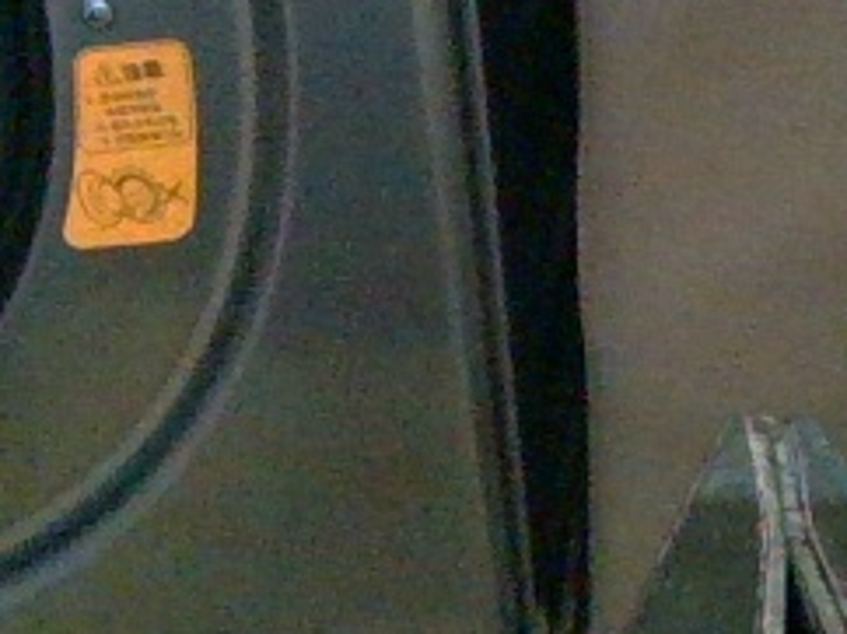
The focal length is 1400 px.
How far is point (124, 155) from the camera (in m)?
0.371
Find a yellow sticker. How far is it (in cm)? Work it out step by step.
Position in the image: (131, 155)
Opposite edges: (75, 143), (197, 143)
Size in pixels = 197 - 75 = 122 px
Real size: about 3.4 cm
Depth = focal length * real size / size in pixels = 1400 * 3.4 / 122 = 39.0 cm
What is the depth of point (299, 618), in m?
0.452
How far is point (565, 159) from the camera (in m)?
0.411
